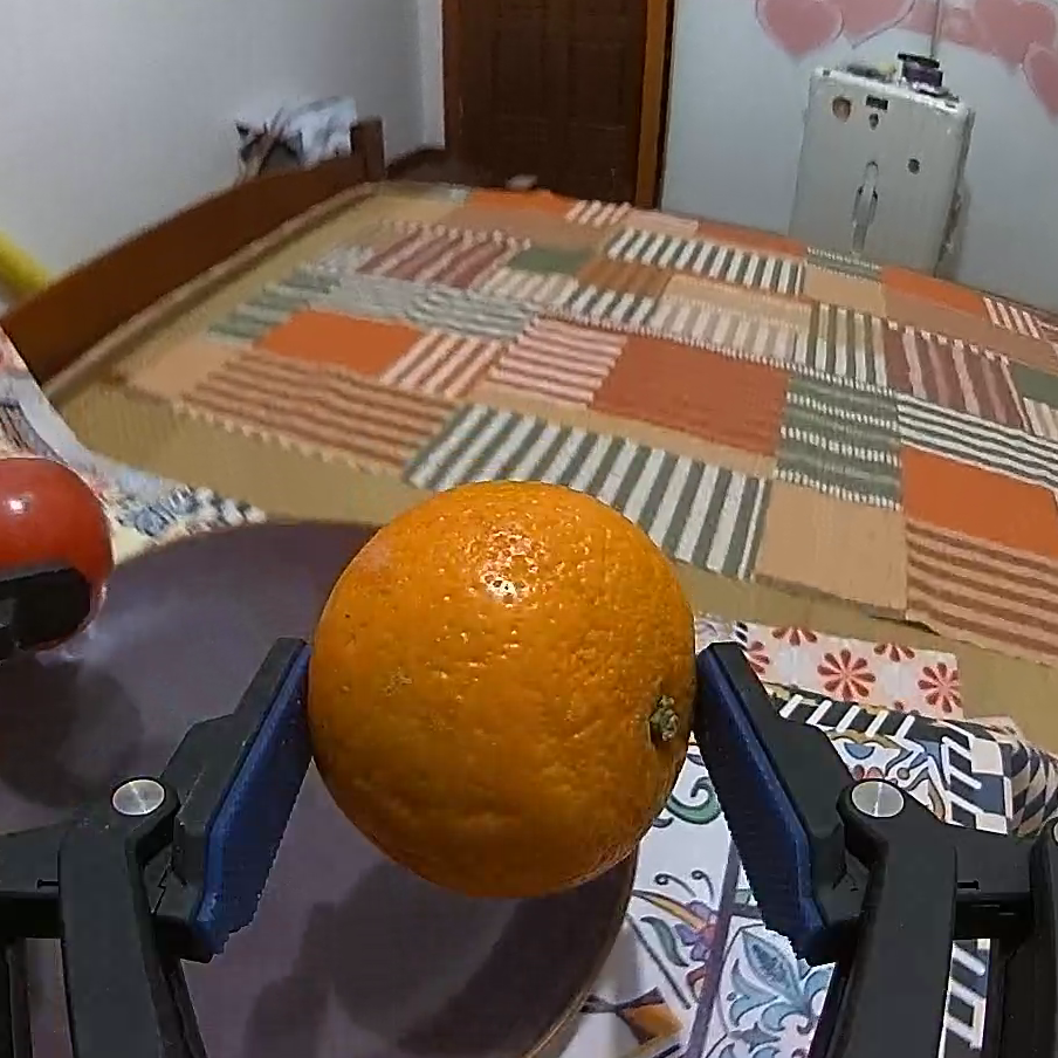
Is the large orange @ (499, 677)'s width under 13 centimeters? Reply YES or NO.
YES
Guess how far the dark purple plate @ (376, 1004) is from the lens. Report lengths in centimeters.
12.8
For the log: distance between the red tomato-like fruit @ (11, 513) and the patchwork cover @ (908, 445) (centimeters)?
71.9
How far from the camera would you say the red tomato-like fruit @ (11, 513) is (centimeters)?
13.7
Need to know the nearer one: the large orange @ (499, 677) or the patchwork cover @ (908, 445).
large orange
